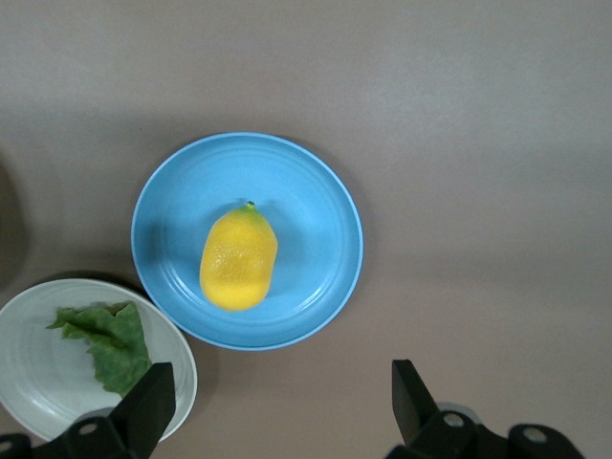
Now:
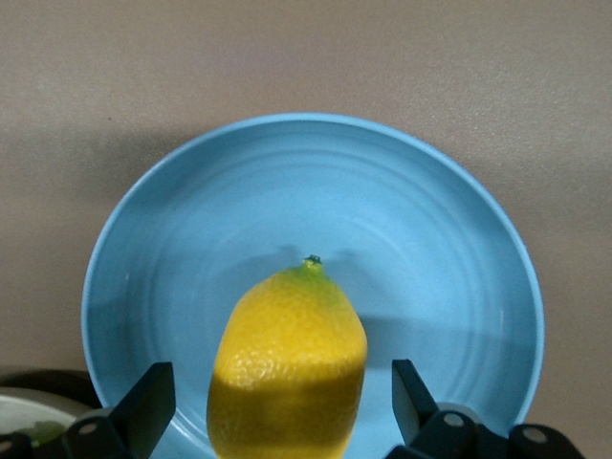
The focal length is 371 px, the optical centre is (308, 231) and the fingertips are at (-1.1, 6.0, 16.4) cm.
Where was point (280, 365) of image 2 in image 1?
[233, 247]
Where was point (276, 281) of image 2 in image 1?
[232, 213]
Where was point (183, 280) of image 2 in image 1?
[183, 215]
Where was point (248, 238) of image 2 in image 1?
[218, 193]
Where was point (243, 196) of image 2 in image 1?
[216, 171]
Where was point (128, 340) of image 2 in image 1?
[153, 246]
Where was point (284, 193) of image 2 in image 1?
[237, 170]
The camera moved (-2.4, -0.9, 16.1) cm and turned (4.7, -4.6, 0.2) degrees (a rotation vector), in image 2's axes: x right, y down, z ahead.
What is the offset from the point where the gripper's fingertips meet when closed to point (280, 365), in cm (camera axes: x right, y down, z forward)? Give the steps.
In image 1: (233, 247)
Lens distortion: small
Without the rotation = (233, 247) rotated by (-4.7, 4.6, -0.2) degrees = (263, 277)
Disparity in y = 277 - 365 = -88 px
Pixels from centre = 277 - 231 = 46 px
Depth = (focal length × move down - pixels from centre × move ahead) / disparity = (371 × (-0.9) - 46 × 16.1) / (-88) = (-333.9 - 740.6) / (-88) = -1074.5 / (-88) = 12.2 cm
Right of the camera = (x - centre x) × depth / focal length = (280 - 308) × 12.2 / 371 = -0.9 cm
Down from the camera = (y - centre y) × depth / focal length = (365 - 231) × 12.2 / 371 = 4.4 cm
From the fingertips = (right, down, depth) - fingertips = (-0.9, 4.4, 12.2) - (-1.1, 6.0, 16.4) = (0.2, -1.6, -4.2) cm
Would the fingertips close on that exact spot? no
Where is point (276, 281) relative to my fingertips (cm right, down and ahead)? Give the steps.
In image 1: (232, 213)
Lens distortion: small
Without the rotation = (232, 213) rotated by (-4.7, 4.6, -0.2) degrees = (263, 244)
Disparity in y = 244 - 281 = -37 px
Pixels from centre = 244 - 231 = 13 px
Depth = (focal length × move down - pixels from centre × move ahead) / disparity = (371 × (-0.9) - 13 × 16.1) / (-37) = (-333.9 - 209.3) / (-37) = -543.2 / (-37) = 14.7 cm
Right of the camera = (x - centre x) × depth / focal length = (276 - 308) × 14.7 / 371 = -1.3 cm
Down from the camera = (y - centre y) × depth / focal length = (281 - 231) × 14.7 / 371 = 2.0 cm
From the fingertips = (right, down, depth) - fingertips = (-1.3, 2.0, 14.7) - (-1.1, 6.0, 16.4) = (-0.2, -4.0, -1.7) cm
Would the fingertips close on that exact spot? no
